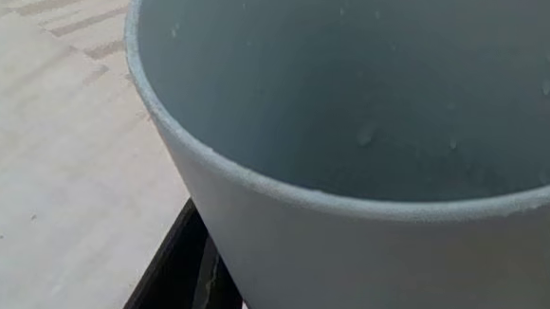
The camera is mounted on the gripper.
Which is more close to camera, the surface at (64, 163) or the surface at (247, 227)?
the surface at (247, 227)

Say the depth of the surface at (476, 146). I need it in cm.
12.1cm

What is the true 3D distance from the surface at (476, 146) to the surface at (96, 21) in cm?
20.8cm

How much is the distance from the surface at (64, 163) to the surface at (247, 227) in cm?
16.2cm

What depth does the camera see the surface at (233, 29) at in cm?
9.9cm

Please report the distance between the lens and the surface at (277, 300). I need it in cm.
7.8cm

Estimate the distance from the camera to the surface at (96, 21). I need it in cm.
28.4cm

